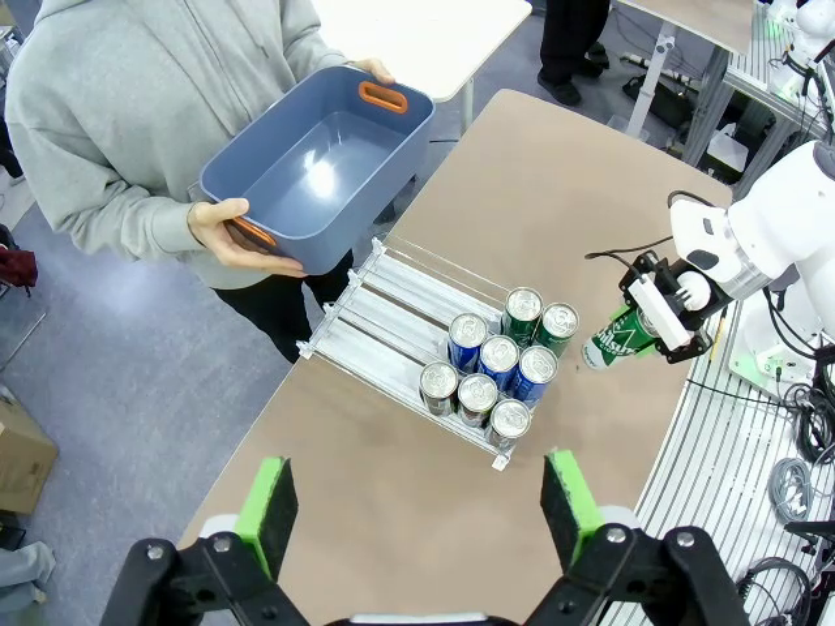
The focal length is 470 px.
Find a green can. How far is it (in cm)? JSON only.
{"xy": [523, 307], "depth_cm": 63.0}
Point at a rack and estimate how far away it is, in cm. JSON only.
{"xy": [386, 326], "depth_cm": 77.8}
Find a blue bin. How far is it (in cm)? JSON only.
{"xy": [320, 163], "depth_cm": 63.9}
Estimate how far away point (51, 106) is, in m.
0.39
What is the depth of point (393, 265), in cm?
82.6
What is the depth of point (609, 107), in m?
2.23
